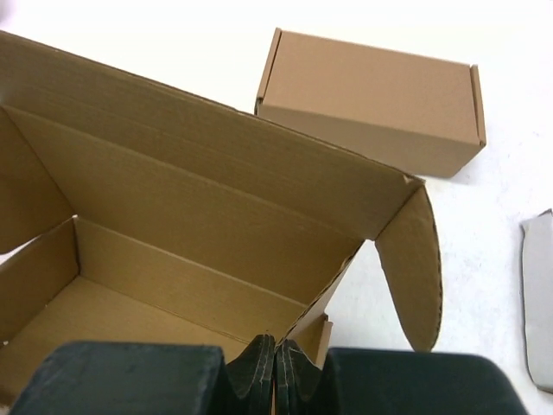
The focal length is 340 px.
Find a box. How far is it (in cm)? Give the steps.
Pixel: (403, 110)
Endpoints: (260, 85), (484, 127)
Span in pixels = √((484 − 260)² + (127 − 85)²) = 228 px
Actual span ≈ 17.8 cm
Depth = focal length × actual span ÷ span in pixels = 340 × 17.8 ÷ 228 = 26.5 cm
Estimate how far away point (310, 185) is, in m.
0.12
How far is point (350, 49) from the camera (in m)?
0.29
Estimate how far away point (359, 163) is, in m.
0.11
